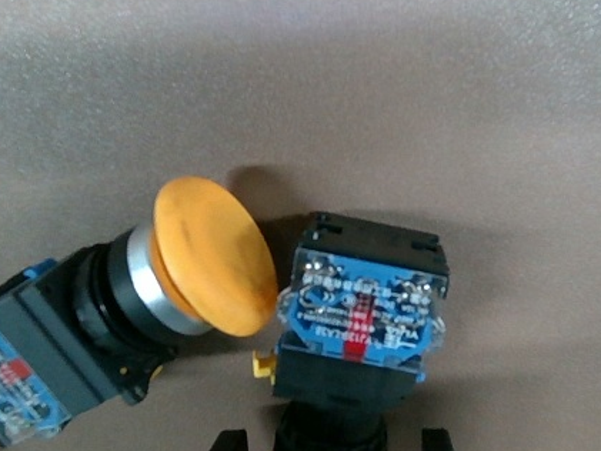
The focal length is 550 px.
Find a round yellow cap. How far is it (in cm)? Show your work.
Position in the image: (210, 251)
Edges: (172, 182), (248, 334)
Apparent size = √((248 − 172)² + (334 − 182)²) = 170 px
Real size ≈ 3.7 cm
Distance = focal length × real size ÷ apparent size = 550 × 3.7 ÷ 170 = 12.0 cm
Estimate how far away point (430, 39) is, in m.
0.125
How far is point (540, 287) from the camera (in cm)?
14.5
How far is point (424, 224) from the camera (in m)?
0.141
